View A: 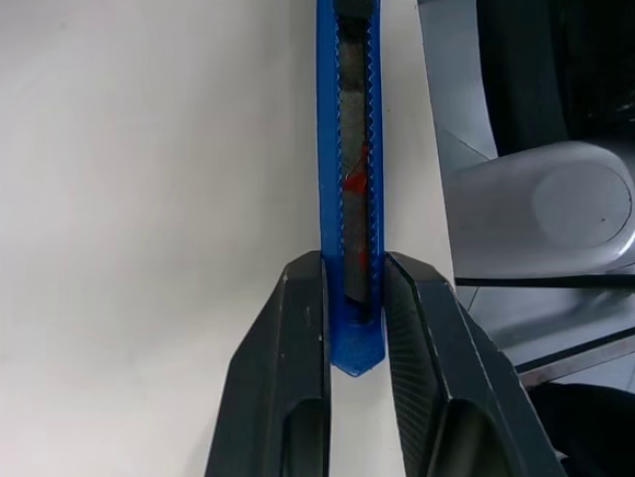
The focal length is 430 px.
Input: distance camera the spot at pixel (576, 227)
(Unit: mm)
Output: 257 millimetres or so.
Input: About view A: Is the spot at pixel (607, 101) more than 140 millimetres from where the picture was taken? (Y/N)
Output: Y
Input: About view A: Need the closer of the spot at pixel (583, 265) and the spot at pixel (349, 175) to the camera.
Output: Going with the spot at pixel (349, 175).
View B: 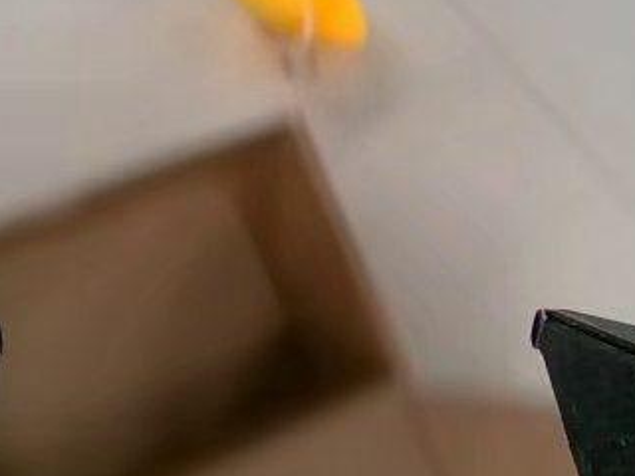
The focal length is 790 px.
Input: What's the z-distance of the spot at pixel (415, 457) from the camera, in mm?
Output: I'd estimate 209 millimetres.
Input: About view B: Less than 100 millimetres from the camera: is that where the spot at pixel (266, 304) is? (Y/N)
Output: N
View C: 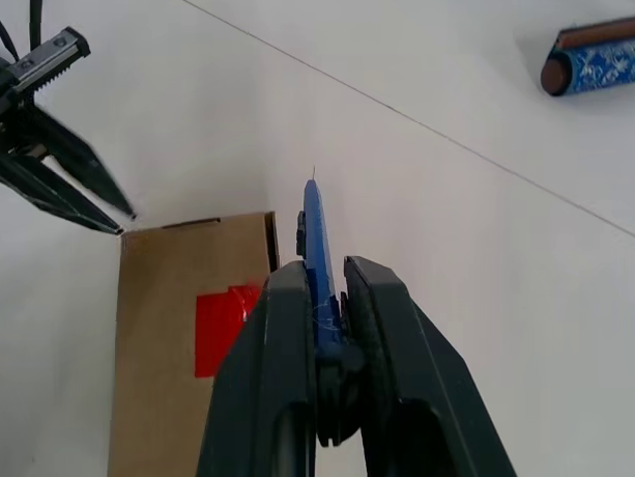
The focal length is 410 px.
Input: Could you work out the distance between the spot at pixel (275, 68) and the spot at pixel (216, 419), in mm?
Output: Around 383 millimetres, point to point.
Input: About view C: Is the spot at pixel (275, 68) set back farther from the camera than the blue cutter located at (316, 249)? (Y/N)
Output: Y
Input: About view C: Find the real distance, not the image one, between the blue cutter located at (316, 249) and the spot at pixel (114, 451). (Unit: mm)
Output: roughly 170 millimetres
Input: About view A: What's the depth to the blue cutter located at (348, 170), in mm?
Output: 95 millimetres from the camera.
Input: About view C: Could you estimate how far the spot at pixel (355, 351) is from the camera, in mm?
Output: Roughly 70 millimetres from the viewpoint.
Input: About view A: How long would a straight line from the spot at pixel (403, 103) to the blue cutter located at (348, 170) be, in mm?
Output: I'd say 34 millimetres.
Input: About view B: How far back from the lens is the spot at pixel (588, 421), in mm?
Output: Maybe 93 millimetres.
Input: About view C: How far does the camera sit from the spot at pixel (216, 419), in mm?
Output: The spot at pixel (216, 419) sits about 57 millimetres away.
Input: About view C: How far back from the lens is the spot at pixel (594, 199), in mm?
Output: I'd say 307 millimetres.
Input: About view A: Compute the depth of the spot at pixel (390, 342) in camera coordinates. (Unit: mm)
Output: Somewhere near 88 millimetres.
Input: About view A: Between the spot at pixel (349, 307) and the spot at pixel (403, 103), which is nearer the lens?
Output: The spot at pixel (349, 307) is nearer the lens.
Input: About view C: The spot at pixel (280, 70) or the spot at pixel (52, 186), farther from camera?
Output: the spot at pixel (280, 70)
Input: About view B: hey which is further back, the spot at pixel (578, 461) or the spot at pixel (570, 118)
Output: I think the spot at pixel (570, 118).
